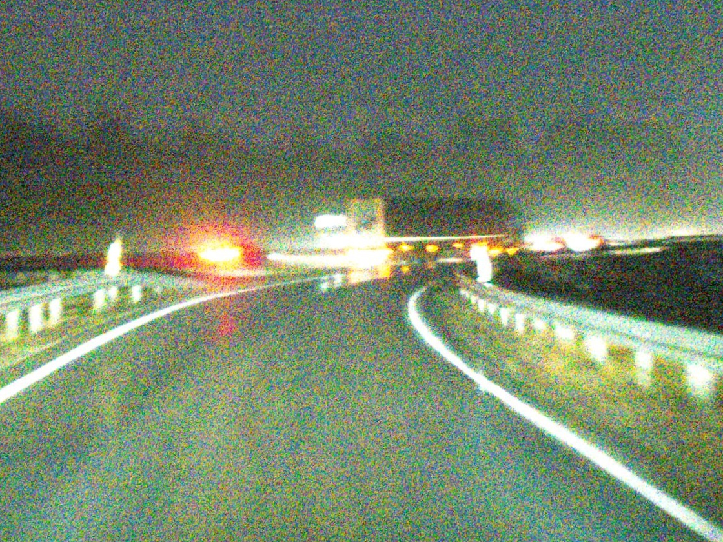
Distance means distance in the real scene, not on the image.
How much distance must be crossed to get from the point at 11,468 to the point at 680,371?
22.9ft

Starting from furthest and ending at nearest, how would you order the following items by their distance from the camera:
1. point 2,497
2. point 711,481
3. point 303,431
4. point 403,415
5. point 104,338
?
point 104,338, point 403,415, point 303,431, point 711,481, point 2,497

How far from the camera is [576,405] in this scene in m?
10.1

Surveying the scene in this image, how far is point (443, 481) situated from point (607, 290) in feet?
42.3

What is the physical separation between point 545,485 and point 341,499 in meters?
1.47

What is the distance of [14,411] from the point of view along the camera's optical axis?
8760 millimetres

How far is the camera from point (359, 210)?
204 ft

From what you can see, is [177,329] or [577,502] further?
[177,329]

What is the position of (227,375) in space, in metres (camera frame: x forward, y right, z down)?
(11.42, -1.48, 1.09)

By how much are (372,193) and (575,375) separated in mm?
50591

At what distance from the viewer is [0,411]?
9.12 meters

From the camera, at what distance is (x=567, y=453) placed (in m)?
7.75

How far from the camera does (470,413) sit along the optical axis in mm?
9495

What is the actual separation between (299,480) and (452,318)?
12.8 metres

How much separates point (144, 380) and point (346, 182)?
5262cm

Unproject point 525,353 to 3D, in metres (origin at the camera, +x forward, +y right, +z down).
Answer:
(13.83, 2.13, 1.03)

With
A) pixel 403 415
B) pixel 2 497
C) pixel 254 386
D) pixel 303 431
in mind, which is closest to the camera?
pixel 2 497

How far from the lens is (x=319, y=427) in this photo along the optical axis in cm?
863

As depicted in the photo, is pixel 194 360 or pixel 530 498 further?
pixel 194 360

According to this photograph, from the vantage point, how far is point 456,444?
26.4 ft

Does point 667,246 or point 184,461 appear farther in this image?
point 667,246

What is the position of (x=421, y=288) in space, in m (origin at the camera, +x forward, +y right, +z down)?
(30.09, 1.70, 0.47)

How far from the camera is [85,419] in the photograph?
27.7 feet
